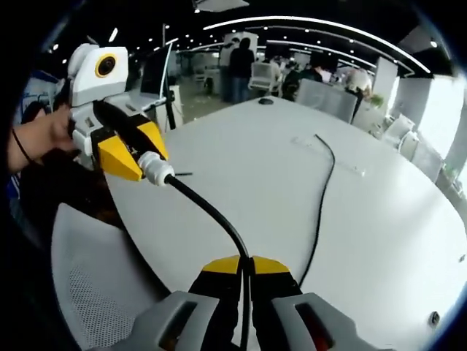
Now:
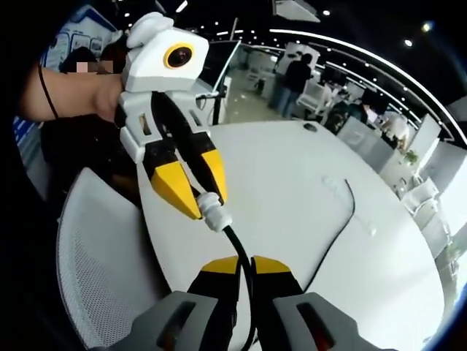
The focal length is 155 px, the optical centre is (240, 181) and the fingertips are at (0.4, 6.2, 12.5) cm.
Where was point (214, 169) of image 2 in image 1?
[150, 134]
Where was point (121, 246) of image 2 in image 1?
[114, 267]
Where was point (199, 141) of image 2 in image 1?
[135, 120]
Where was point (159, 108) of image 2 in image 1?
[100, 110]
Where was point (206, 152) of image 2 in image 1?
[141, 125]
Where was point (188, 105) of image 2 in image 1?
[124, 102]
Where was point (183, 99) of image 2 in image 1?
[119, 99]
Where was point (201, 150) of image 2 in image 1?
[136, 125]
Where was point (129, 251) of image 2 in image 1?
[123, 270]
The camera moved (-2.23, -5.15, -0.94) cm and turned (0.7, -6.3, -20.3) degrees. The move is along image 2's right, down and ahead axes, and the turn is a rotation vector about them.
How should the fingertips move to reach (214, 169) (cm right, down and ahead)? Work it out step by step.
In image 1: (150, 134)
Lens distortion: too large to triangulate
Estimated depth ≈ 13.2 cm
Right of the camera = (x - centre x) * depth / focal length = (214 - 240) * 13.2 / 155 = -2.2 cm
Down from the camera = (y - centre y) * depth / focal length = (169 - 181) * 13.2 / 155 = -1.0 cm
From the fingertips = (right, down, depth) - fingertips = (-2.2, -1.0, 13.2) - (0.4, 6.2, 12.5) = (-2.6, -7.2, 0.7) cm
Between the fingers? no
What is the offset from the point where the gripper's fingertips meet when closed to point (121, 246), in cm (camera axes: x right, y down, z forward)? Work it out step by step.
In image 1: (114, 267)
Lens distortion: too large to triangulate
Estimated depth ≈ 21.7 cm
Right of the camera ≈ -23.6 cm
Down from the camera ≈ 12.8 cm
From the fingertips = (right, down, depth) - fingertips = (-23.6, 12.8, 21.7) - (0.4, 6.2, 12.5) = (-24.0, 6.6, 9.2) cm
Between the fingers? no
